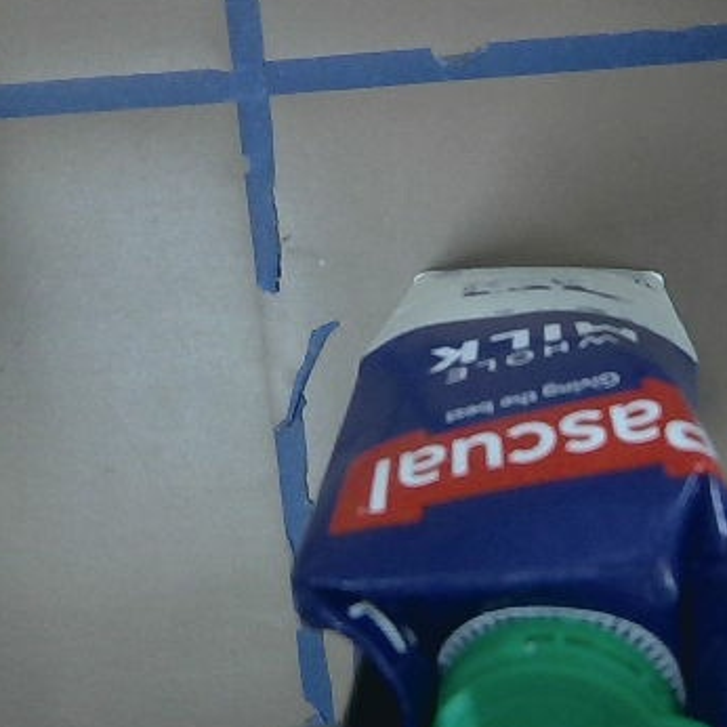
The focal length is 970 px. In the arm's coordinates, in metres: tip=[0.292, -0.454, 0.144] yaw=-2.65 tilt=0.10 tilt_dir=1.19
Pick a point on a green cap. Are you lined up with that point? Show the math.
Green cap: at (559, 725)
Where the gripper would land: (543, 435)
Offset right in the picture ≈ 0.001 m
Offset up in the picture ≈ 0.017 m, after correcting for the viewing angle (in raw pixels, the point is below the landing spot)
Picture right, in the arm's axes = (cos(yaw), sin(yaw)) = (cos(-2.65), sin(-2.65)) = (-0.882, -0.472)
Picture up, in the arm's axes = (-sin(yaw), cos(yaw)) = (0.472, -0.882)
Move = offset right · picture right + offset up · picture up = 0.001 · (-0.882, -0.472) + 0.017 · (0.472, -0.882) = (0.007, -0.015) m
Goal = tip + move = (0.292, -0.454) + (0.007, -0.015) = (0.299, -0.469) m
Length of the move = √(0.007² + (-0.015)²) = 0.017 m
Lined up (within 0.02 m)? 0.017 < 0.02, so yes
